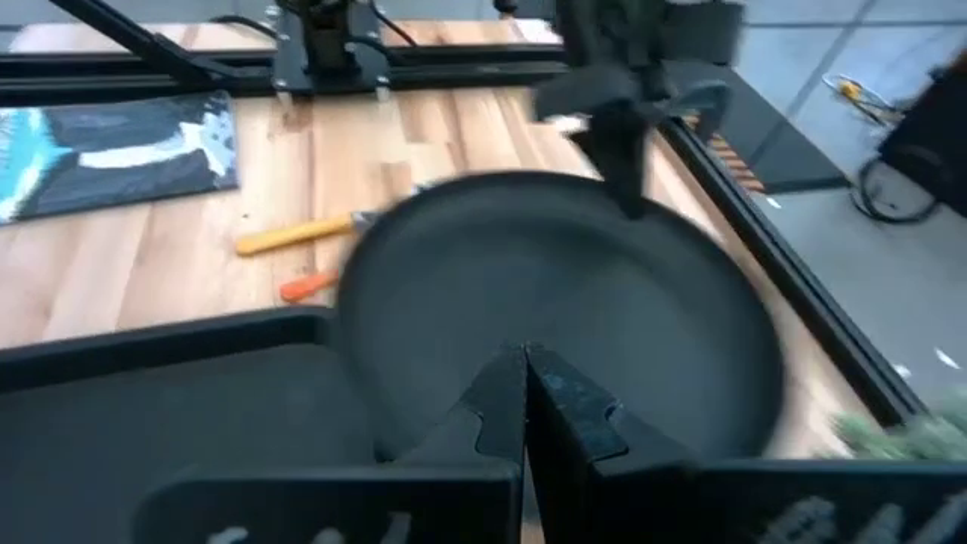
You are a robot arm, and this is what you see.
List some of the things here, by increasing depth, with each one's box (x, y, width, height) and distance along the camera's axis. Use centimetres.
green plant: [836, 391, 131, 70]; 22.2 cm
black tray: [0, 308, 373, 236]; 29.8 cm
orange handled tool: [280, 272, 58, 32]; 37.5 cm
yellow handled tool: [236, 213, 122, 42]; 39.7 cm

